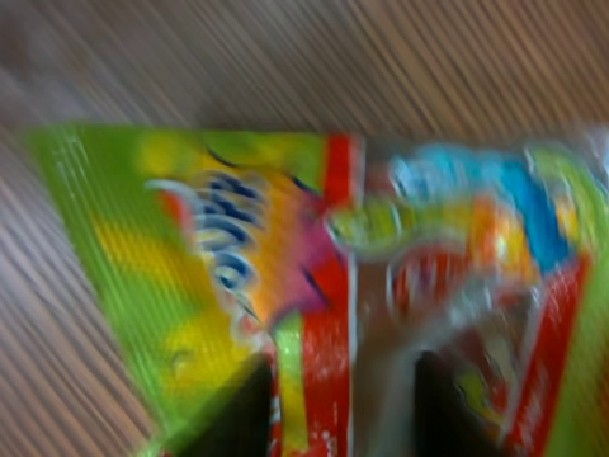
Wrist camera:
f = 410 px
1. Left of the end effector or right of it, where's the packet at 534,246?
The lateral correction needed for the packet at 534,246 is to the right.
2. Robot, how far forward along the gripper's axis is the packet at 534,246 from your fingertips (inches)?
Along the gripper's pointing direction, the packet at 534,246 lies ahead of the fingertips by 1.3 inches.
